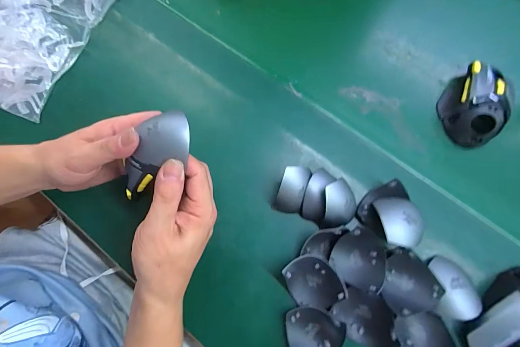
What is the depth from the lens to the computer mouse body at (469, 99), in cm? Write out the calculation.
Edge pixels: (444, 133), (507, 80)
Physical span across the line of sight ≈ 10.6 cm
Span in pixels = √((507 − 444)² + (133 − 80)²) = 82 px
Focal length ≈ 280 px
Distance = focal length × physical span / span in pixels = 280 × 10.6 / 82 = 36.2 cm
